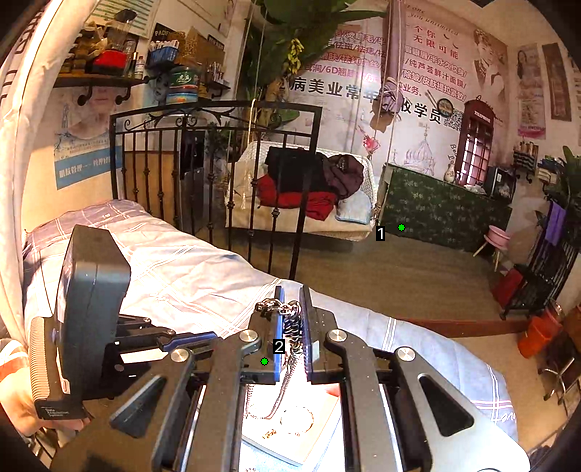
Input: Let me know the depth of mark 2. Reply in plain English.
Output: Depth: 0.07 m.
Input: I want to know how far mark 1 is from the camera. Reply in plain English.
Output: Around 2.28 m.
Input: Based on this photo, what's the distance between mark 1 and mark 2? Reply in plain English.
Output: It comes to 2.54 m.
